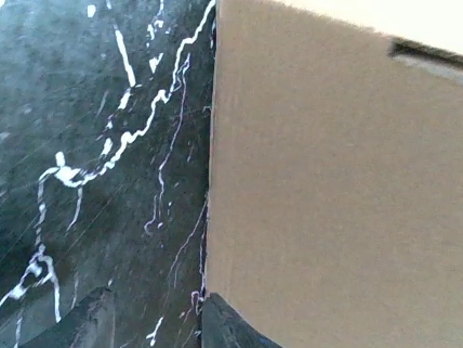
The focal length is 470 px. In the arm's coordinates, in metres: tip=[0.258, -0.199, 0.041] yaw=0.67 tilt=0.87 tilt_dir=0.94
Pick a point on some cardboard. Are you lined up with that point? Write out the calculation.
Cardboard: pixel (419, 233)
Going straight down, the gripper lands at: (96, 261)
Offset right in the image ≈ 0.060 m
Offset up in the image ≈ 0.020 m
Image right, in the arm's axes = (cos(yaw), sin(yaw)) = (cos(0.67), sin(0.67)) = (0.784, 0.621)
Image up, in the arm's axes = (-sin(yaw), cos(yaw)) = (-0.621, 0.784)
Move = offset right · image right + offset up · image up = 0.060 · (0.784, 0.621) + 0.020 · (-0.621, 0.784) = (0.035, 0.053) m
Target = tip + move = (0.258, -0.199) + (0.035, 0.053) = (0.293, -0.146) m
Length of the move = √(0.035² + 0.053²) = 0.064 m
Lined up (within 0.02 m)? 0.064 ≥ 0.02, so no
